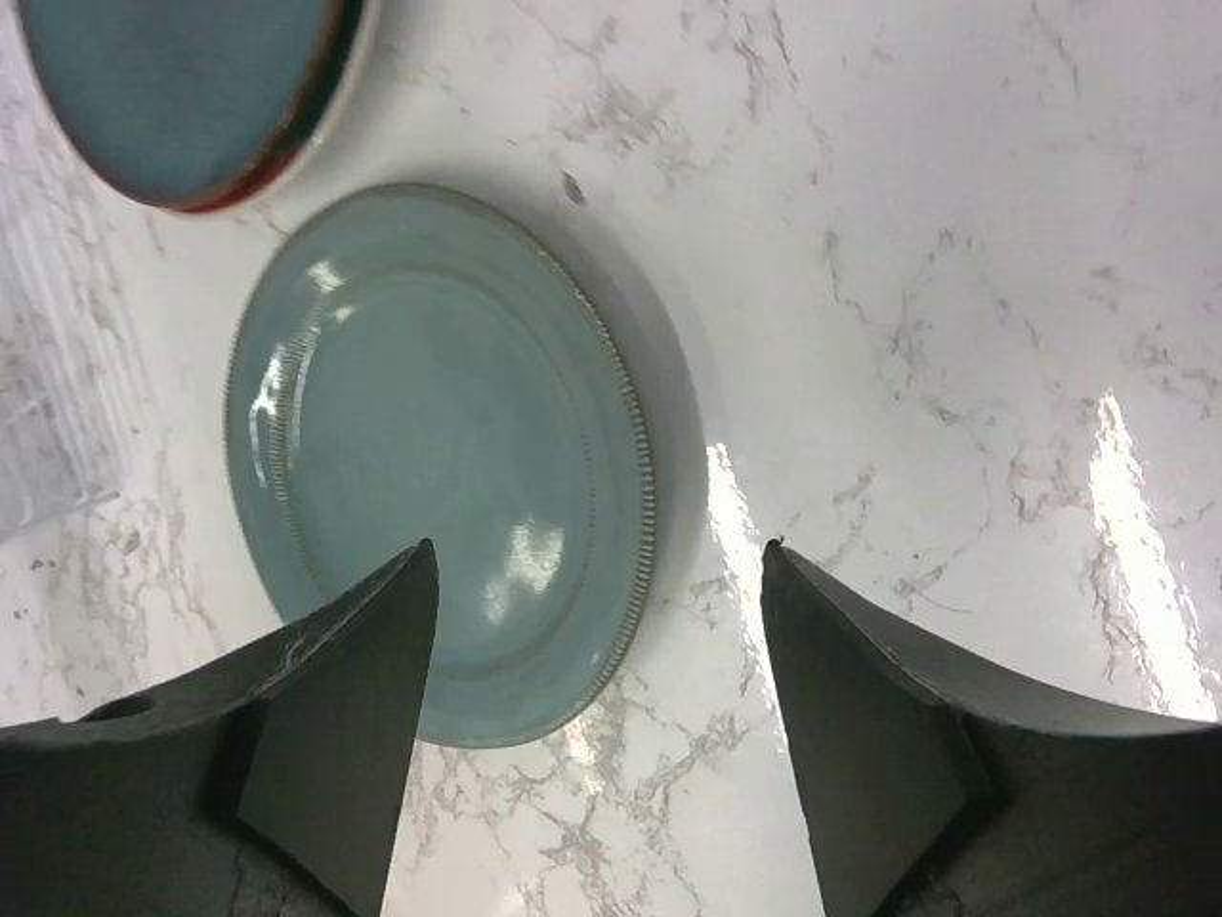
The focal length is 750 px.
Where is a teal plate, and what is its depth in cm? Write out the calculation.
Position in the image: (430, 386)
Endpoints: (351, 198), (531, 738)
Span in the image = sqrt((531 - 351)**2 + (738 - 198)**2) = 569 px
Actual span ~ 21.4 cm
Distance from the camera = focal length * actual span / span in the image = 750 * 21.4 / 569 = 28.2 cm
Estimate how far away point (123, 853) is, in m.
0.06
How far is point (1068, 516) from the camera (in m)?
0.20
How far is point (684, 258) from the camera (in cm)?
24.2
